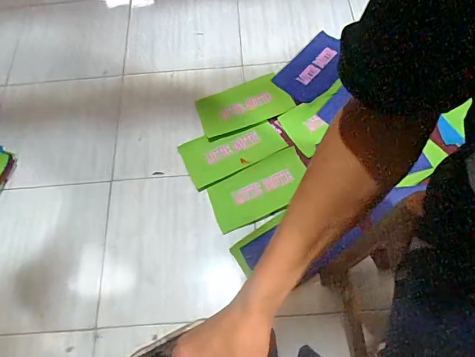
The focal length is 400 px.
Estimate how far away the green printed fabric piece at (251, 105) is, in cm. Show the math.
Endpoints: (203, 132), (293, 98)
Actual size ≈ 30.0 cm
Size in pixels = √((293 − 203)² + (132 − 98)²) = 96 px
Depth = focal length × actual size ÷ size in pixels = 400 × 30.0 ÷ 96 = 125.0 cm
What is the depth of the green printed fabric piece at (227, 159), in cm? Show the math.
Endpoints: (186, 169), (275, 125)
Actual size ≈ 29.0 cm
Size in pixels = √((275 − 186)² + (169 − 125)²) = 99 px
Depth = focal length × actual size ÷ size in pixels = 400 × 29.0 ÷ 99 = 117.2 cm
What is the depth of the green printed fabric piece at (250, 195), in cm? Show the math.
Endpoints: (214, 213), (305, 166)
Actual size ≈ 28.6 cm
Size in pixels = √((305 − 214)² + (213 − 166)²) = 102 px
Depth = focal length × actual size ÷ size in pixels = 400 × 28.6 ÷ 102 = 112.2 cm
